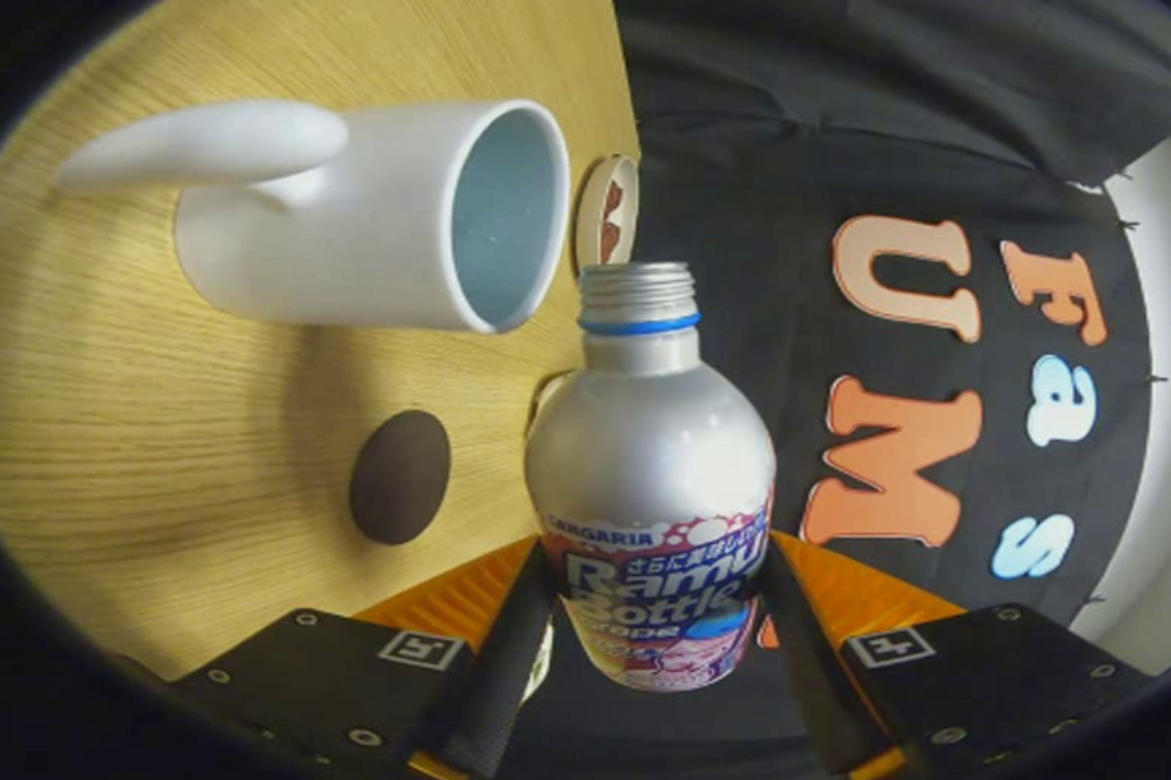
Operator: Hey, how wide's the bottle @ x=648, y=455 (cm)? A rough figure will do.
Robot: Best guess: 6 centimetres.
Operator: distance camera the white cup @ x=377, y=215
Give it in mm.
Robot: It's 86 millimetres away.
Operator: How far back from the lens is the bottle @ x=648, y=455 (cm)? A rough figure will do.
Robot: That's 10 centimetres.
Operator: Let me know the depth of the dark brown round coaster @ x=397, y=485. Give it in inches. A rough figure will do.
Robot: That's 9 inches.
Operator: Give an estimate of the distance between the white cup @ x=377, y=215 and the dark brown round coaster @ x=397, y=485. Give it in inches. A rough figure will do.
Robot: It's about 8 inches.
